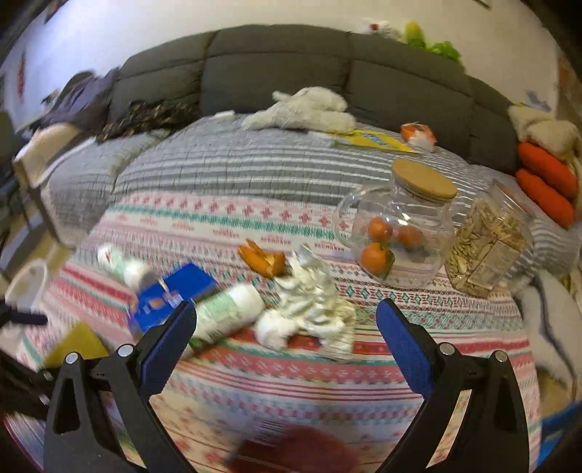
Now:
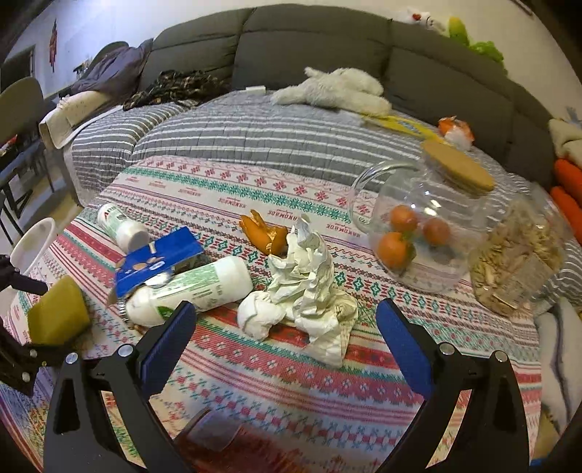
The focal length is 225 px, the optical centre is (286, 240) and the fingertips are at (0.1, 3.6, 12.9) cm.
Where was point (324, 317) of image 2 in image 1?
[333, 322]
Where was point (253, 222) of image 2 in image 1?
[250, 249]
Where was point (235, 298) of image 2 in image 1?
[251, 319]
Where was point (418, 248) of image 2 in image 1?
[395, 253]
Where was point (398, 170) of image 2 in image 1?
[373, 192]
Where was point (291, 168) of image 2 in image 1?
[272, 194]
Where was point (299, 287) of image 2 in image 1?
[308, 301]
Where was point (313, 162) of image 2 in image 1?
[292, 186]
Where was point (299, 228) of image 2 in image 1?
[300, 253]
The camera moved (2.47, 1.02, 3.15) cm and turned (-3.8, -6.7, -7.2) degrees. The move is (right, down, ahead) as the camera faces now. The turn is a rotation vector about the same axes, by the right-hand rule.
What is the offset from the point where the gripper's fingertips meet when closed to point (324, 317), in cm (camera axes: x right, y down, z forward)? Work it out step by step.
In image 1: (333, 322)
Lens distortion: small
Corrected for the turn = (333, 322) rotated by (3.8, 6.7, 7.2) degrees = (350, 314)
Shift in x = 350 − 324 = 26 px
Pixels from centre = 350 − 286 = 64 px
Depth = (focal length × move right − pixels from centre × move ahead) ÷ shift = (225 × 2.47 − 64 × 3.15) ÷ 26 = (555.75 − 201.6) ÷ 26 = 354.15 ÷ 26 = 13.6 cm
Right of the camera ≈ 2.4 cm
Down from the camera ≈ 4.9 cm
Offset = (right, down, depth) − fingertips = (2.4, 4.9, 13.6) − (0.1, 3.6, 12.9) = (2.3, 1.3, 0.7) cm
Between the fingers? maybe
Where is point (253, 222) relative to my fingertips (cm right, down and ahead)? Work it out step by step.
In image 1: (250, 249)
Lens distortion: small
Corrected for the turn = (250, 249) rotated by (3.8, 6.7, 7.2) degrees = (277, 231)
Shift in x = 277 − 253 = 24 px
Pixels from centre = 277 − 286 = -9 px
Depth = (focal length × move right − pixels from centre × move ahead) ÷ shift = (225 × 2.47 − (-9) × 3.15) ÷ 24 = (555.75 − (-28.35)) ÷ 24 = 584.1 ÷ 24 = 24.3 cm
Right of the camera = (x − centre x) × depth ÷ focal length = (253 − 286) × 24.3 ÷ 225 = -3.6 cm
Down from the camera = (y − centre y) × depth ÷ focal length = (222 − 240) × 24.3 ÷ 225 = -1.9 cm
Offset = (right, down, depth) − fingertips = (-3.6, -1.9, 24.3) − (0.1, 3.6, 12.9) = (-3.7, -5.5, 11.4) cm
Between the fingers? no
